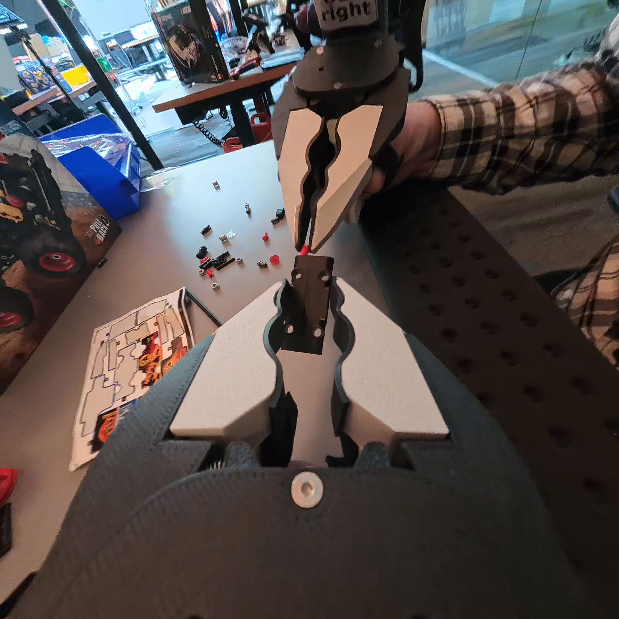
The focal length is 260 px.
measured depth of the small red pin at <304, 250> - 15.7 centimeters.
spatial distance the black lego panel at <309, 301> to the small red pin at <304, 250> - 3.4 centimeters.
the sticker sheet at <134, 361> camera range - 23.9 centimeters.
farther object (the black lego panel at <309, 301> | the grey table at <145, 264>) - The grey table.
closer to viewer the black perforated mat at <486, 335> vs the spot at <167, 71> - The black perforated mat at <486, 335>.
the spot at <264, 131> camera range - 200.0 centimeters.
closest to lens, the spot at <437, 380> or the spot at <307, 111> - The spot at <437, 380>.
